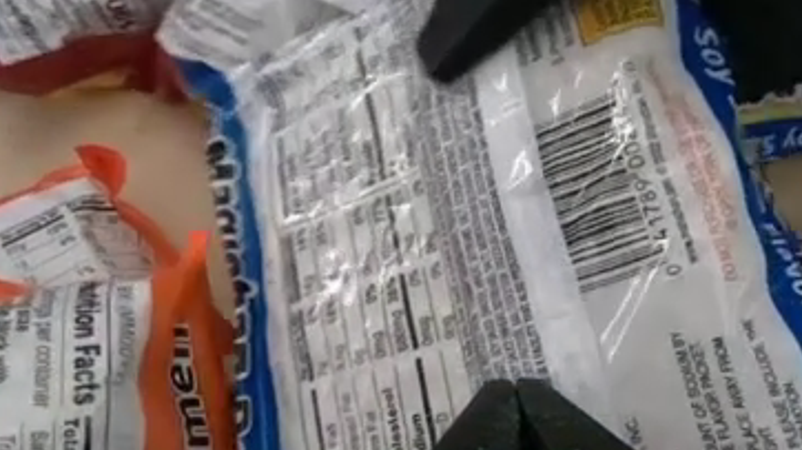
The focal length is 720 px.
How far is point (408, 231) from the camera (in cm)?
14.2
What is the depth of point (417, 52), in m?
0.149
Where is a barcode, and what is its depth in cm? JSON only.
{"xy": [610, 242], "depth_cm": 12.7}
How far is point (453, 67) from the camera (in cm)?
14.5
